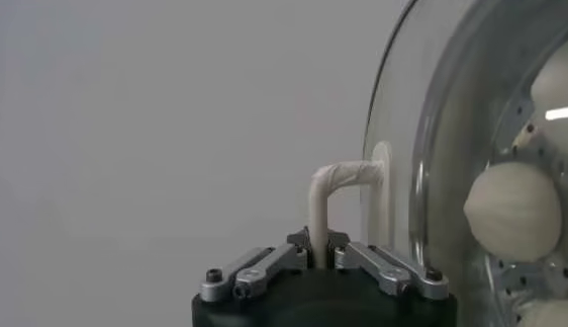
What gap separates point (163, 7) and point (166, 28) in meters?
0.03

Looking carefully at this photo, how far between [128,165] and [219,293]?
380 mm

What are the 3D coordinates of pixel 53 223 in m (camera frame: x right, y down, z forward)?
(-0.320, 0.082, 0.470)

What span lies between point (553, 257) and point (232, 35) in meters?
0.45

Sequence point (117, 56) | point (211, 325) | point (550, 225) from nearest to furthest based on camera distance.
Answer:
1. point (211, 325)
2. point (550, 225)
3. point (117, 56)

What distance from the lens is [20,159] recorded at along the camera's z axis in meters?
0.46

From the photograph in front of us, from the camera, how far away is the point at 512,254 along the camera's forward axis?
0.24 meters

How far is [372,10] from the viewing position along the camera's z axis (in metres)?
0.49

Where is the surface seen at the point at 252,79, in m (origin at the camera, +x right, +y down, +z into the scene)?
(-0.047, -0.125, 0.499)

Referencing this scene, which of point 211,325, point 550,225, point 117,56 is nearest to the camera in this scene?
point 211,325

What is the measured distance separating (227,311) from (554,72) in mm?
214

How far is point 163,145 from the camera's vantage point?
487 millimetres

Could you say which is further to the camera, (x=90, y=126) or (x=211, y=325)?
(x=90, y=126)

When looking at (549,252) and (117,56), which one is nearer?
(549,252)

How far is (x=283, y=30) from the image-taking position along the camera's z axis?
1.587 feet

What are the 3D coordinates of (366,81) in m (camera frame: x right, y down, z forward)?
(0.126, -0.125, 0.501)

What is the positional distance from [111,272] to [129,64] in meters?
0.30

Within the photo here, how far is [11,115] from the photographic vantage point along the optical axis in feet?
1.51

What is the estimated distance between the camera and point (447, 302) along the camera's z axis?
14.6 cm

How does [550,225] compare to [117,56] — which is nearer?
[550,225]

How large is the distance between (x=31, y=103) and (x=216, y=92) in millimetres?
248

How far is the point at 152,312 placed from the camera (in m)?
0.49

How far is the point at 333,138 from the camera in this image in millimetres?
511
